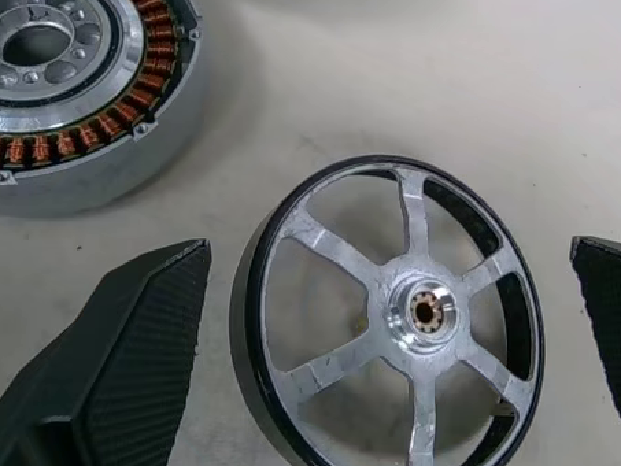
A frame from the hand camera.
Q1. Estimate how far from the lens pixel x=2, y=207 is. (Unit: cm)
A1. ~13.9 centimeters

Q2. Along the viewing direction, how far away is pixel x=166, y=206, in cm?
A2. ~15.4 centimeters

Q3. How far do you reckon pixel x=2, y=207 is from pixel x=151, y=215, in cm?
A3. ~3.7 centimeters

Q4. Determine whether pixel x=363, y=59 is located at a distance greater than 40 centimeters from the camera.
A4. no

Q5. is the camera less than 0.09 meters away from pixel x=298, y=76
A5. no

